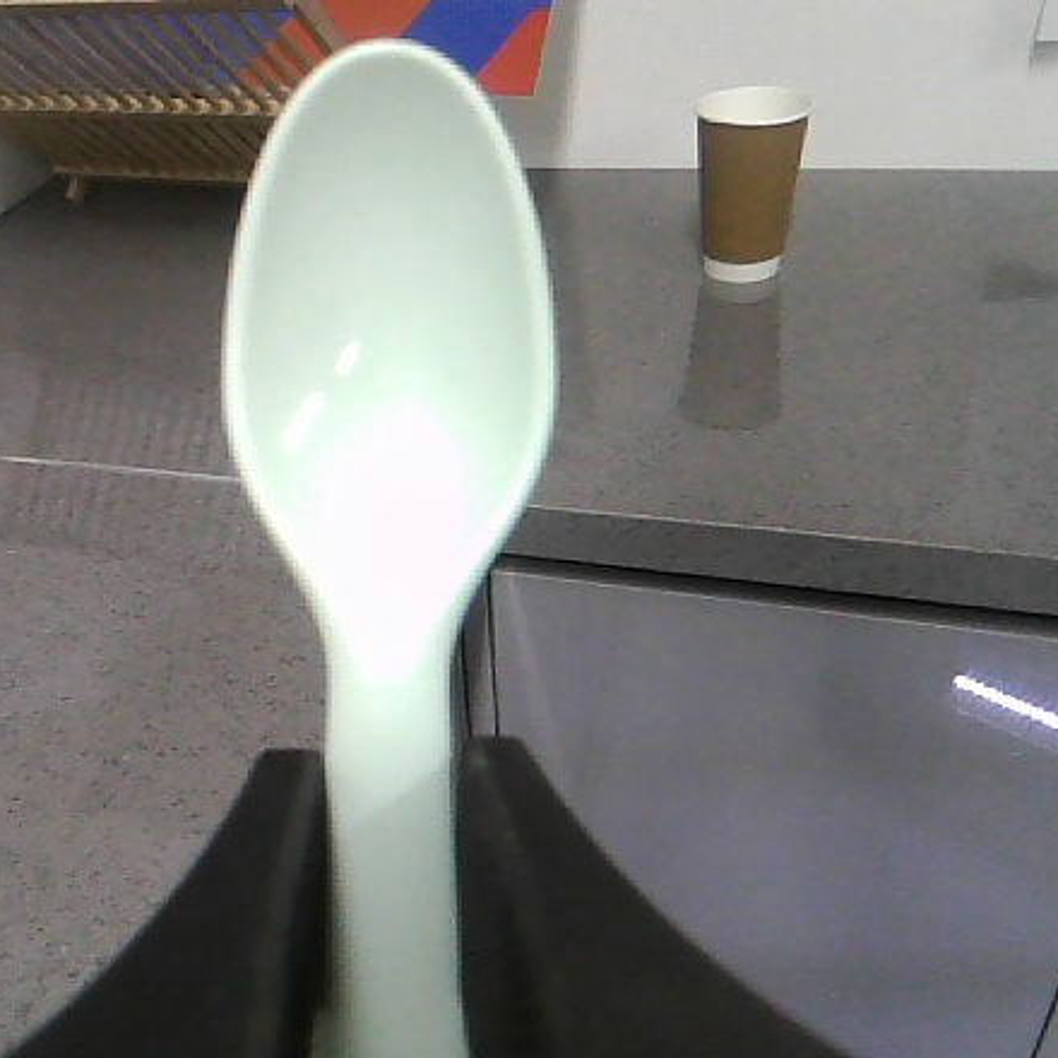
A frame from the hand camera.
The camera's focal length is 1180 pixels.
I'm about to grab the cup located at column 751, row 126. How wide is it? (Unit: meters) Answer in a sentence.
The cup located at column 751, row 126 has a width of 0.069 m.
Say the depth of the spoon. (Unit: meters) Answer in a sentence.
Along the camera's viewing axis, the spoon is 0.177 m out.
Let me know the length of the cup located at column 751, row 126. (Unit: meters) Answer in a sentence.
The estimated length of the cup located at column 751, row 126 is 0.149 m.
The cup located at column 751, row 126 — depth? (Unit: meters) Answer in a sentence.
The camera is separated from the cup located at column 751, row 126 by 0.865 m.
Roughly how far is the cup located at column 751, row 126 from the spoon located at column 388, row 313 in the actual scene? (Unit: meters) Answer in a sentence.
The spoon located at column 388, row 313 lies at a distance from the cup located at column 751, row 126 of about 0.782 m.
